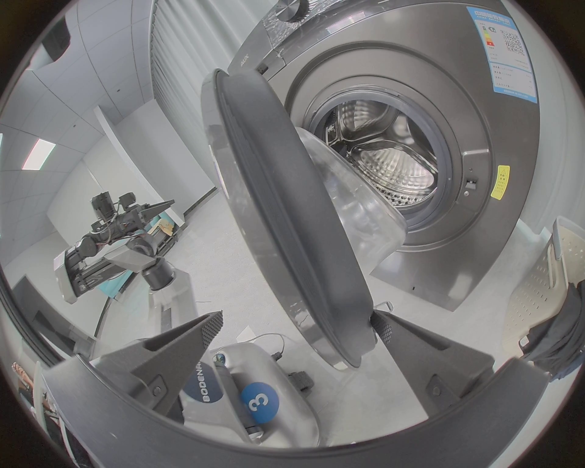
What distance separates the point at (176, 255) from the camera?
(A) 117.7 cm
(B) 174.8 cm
B
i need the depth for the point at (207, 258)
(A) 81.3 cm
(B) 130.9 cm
B
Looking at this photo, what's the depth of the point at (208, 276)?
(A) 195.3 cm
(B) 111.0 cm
B
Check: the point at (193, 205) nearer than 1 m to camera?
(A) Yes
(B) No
B
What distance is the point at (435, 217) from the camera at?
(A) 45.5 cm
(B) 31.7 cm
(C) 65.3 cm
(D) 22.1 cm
D
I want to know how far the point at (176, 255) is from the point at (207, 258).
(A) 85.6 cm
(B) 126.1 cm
A
